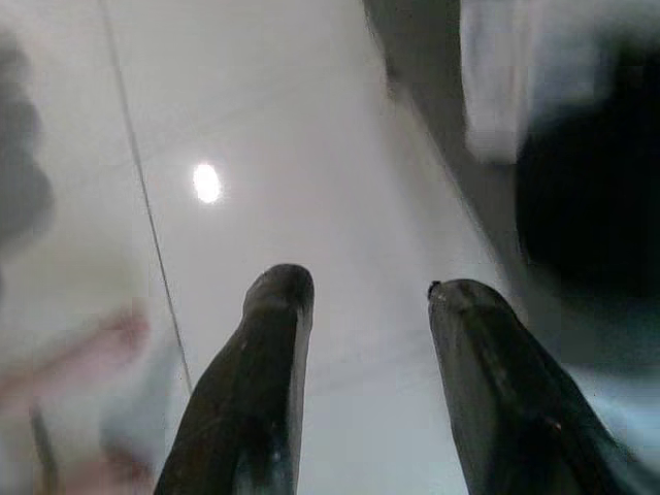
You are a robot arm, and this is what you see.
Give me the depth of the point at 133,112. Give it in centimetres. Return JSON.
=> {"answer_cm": 94.5}
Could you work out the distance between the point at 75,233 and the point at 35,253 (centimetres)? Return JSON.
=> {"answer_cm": 10.2}
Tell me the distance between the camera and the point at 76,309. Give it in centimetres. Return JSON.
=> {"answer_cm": 85.7}
